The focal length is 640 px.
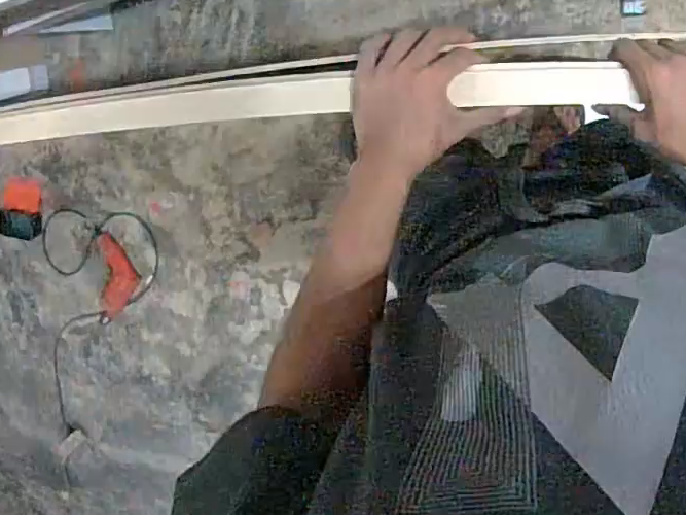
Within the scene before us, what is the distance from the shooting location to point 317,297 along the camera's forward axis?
0.46 meters

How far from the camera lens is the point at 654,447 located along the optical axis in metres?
0.21

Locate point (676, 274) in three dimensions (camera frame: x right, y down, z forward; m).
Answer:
(0.188, 0.012, 0.324)

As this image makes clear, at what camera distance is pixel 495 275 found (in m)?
0.39

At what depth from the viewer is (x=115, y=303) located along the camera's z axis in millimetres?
1727

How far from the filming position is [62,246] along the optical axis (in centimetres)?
171.9

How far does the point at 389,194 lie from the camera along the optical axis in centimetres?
49.3

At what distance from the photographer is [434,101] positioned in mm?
491

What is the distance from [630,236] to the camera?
0.38m

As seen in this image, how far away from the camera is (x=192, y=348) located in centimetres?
170.9
